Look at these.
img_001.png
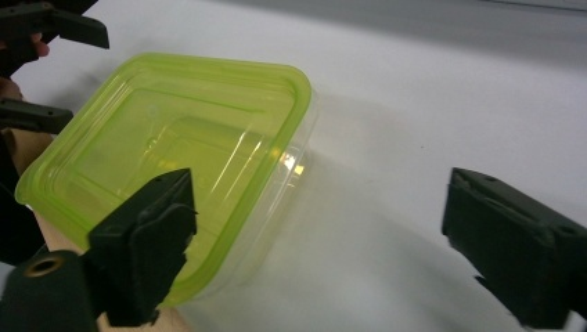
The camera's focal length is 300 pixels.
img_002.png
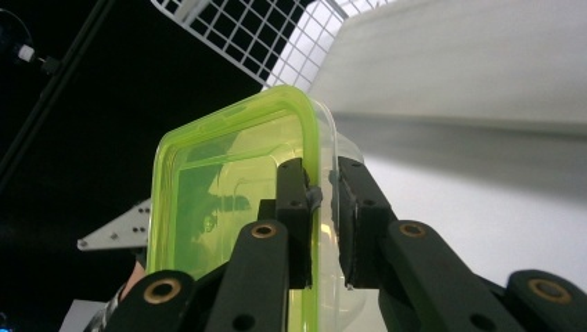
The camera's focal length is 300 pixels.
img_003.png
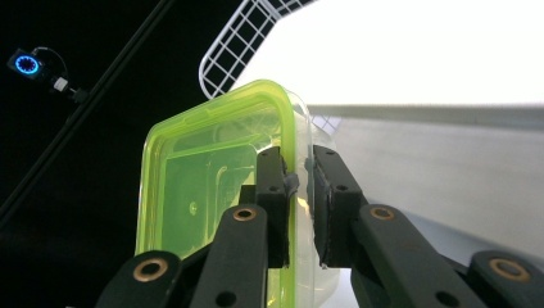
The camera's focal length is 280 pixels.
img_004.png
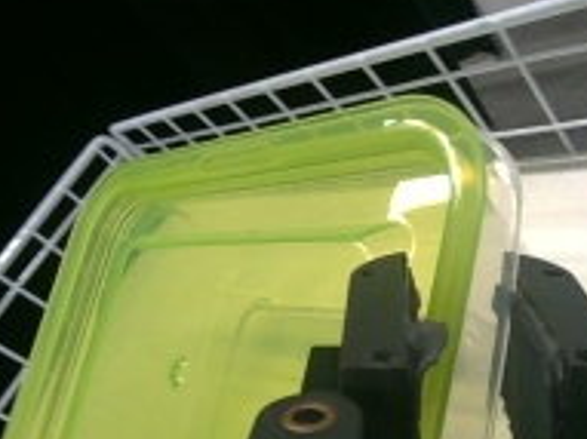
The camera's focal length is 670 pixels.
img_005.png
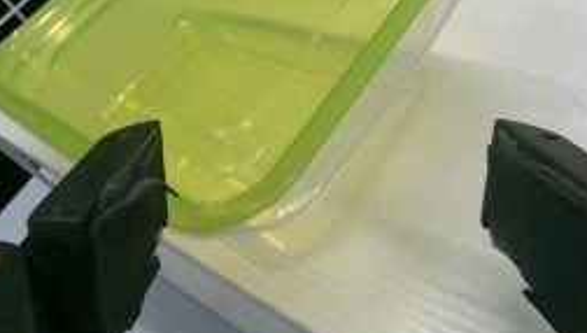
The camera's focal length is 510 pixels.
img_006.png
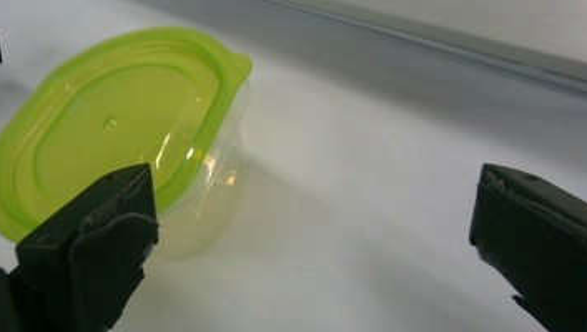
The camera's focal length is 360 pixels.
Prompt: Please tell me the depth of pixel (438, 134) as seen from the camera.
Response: Around 17.0 cm

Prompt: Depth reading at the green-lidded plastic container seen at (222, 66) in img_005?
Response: Around 19.0 cm

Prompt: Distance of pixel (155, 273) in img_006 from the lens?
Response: Around 16.7 cm

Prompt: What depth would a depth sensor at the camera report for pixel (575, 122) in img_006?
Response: Around 15.8 cm

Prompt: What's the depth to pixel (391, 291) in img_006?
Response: Around 14.0 cm

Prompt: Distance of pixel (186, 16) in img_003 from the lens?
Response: Around 110.8 cm

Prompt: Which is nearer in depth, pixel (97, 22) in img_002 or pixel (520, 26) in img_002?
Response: Pixel (520, 26) in img_002

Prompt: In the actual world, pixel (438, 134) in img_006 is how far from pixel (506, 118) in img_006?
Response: Around 3.1 cm

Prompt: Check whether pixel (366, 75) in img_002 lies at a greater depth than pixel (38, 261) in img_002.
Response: No

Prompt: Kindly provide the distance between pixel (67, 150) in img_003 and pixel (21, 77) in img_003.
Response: Around 27.2 cm

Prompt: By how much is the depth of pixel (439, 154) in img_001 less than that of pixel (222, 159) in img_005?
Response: 2.5 cm

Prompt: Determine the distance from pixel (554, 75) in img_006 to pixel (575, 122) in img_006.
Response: Around 2.4 cm

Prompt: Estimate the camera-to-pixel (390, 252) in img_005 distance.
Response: Around 14.1 cm

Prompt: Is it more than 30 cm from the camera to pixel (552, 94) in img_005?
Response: No

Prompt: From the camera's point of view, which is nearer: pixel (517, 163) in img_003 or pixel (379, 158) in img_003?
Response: Pixel (517, 163) in img_003

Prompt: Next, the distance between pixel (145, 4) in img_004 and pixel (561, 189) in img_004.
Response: Around 119.4 cm

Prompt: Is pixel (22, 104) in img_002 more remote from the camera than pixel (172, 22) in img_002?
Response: No

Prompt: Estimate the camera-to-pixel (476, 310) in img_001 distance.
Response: Around 11.2 cm

